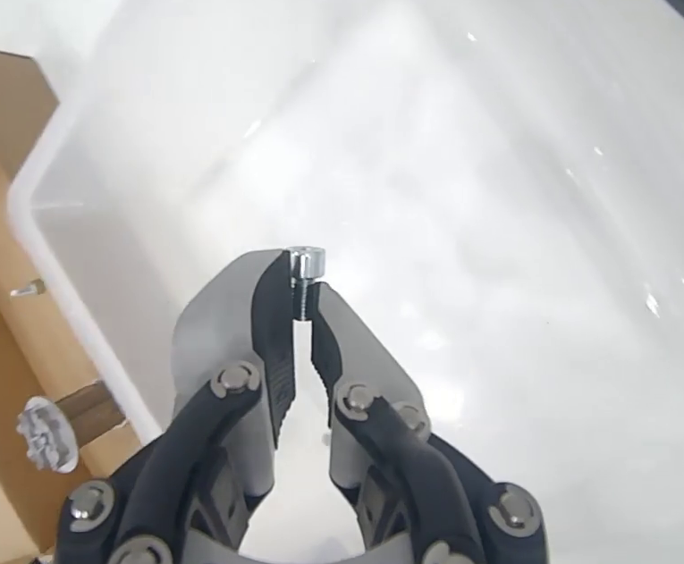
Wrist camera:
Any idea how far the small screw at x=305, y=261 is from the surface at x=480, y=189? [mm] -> 105
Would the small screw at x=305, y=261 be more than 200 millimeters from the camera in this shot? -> no
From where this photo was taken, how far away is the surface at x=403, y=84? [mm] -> 194
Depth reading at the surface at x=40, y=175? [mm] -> 162
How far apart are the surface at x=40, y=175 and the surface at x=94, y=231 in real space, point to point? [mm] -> 50
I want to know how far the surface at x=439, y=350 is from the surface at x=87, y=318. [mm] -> 172
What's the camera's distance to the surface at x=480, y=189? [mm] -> 195
